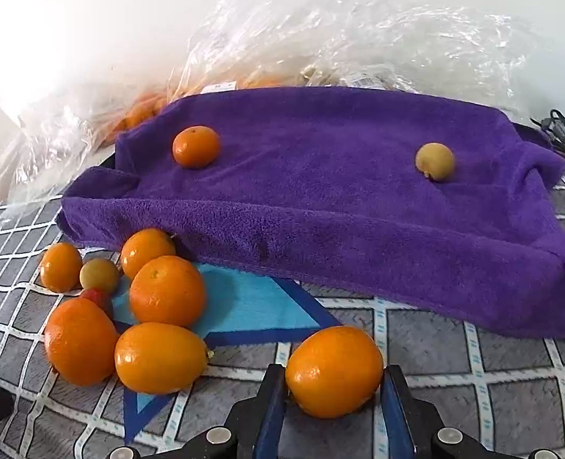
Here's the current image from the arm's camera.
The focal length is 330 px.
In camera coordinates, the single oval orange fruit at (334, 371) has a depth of 9.6 cm.
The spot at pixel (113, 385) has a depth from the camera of 13.1 cm.
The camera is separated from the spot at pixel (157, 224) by 17.8 cm.
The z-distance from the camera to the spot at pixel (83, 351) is 11.9 cm.
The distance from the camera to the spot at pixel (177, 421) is 11.4 cm.
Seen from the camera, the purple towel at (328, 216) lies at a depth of 14.0 cm.
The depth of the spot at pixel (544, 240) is 11.5 cm.
